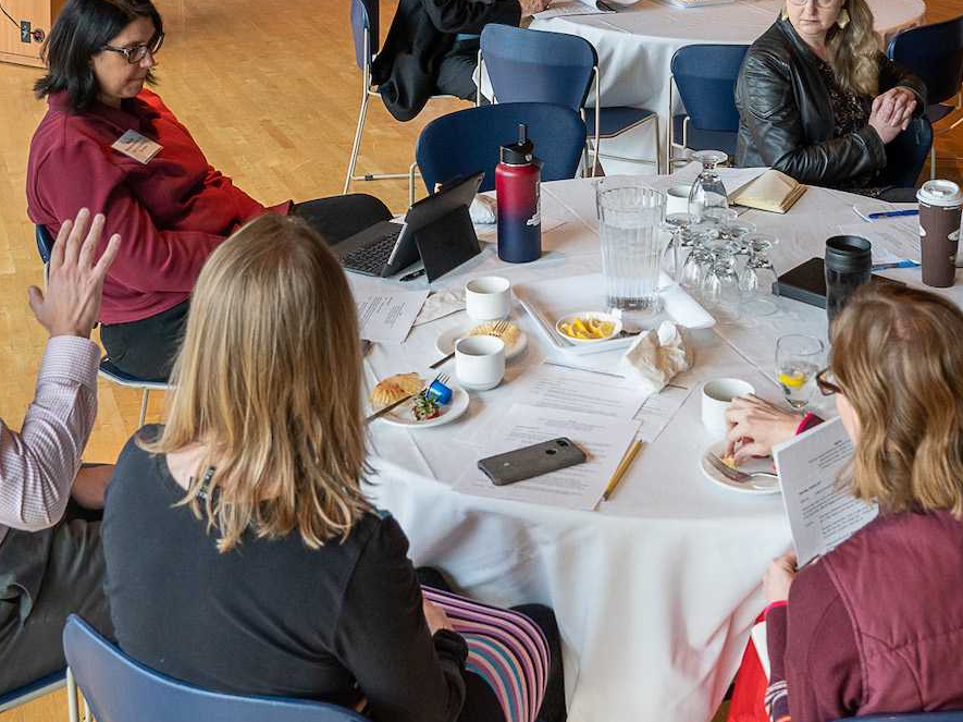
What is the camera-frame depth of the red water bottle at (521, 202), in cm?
353.7
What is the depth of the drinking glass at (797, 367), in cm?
298.2
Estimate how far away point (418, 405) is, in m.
2.80
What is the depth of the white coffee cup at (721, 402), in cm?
279.9
